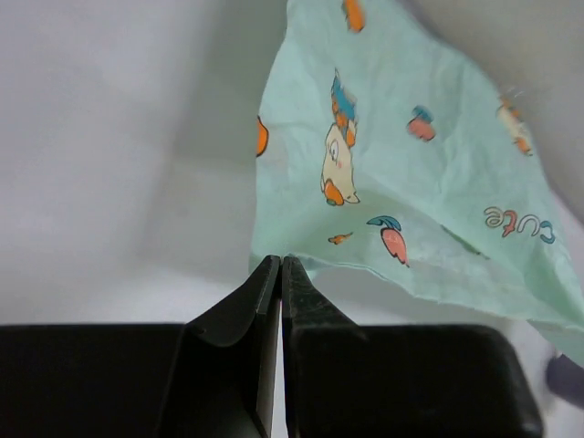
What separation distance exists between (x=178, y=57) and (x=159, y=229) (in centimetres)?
12.1

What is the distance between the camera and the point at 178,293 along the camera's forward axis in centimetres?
24.5

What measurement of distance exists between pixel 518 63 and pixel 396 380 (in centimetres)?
52.6

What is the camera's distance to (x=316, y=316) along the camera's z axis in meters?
0.084

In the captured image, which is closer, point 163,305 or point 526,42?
point 163,305

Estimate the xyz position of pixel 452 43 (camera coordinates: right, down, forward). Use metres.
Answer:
(0.195, -0.223, 0.437)

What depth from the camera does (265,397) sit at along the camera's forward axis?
0.238 ft

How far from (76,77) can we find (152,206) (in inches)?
3.52

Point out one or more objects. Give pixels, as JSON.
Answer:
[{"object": "cloth", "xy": [411, 164]}]

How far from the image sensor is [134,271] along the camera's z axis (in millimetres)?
230

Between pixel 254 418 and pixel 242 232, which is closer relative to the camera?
pixel 254 418

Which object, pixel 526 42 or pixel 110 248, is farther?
pixel 526 42

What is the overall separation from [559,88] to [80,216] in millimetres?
547

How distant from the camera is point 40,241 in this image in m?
0.202

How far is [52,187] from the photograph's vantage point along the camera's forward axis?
206 millimetres

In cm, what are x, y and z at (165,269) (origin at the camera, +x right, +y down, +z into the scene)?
(-8.7, 3.1, 24.1)

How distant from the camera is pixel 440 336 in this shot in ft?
0.109

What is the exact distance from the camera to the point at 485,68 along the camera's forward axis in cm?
45.6
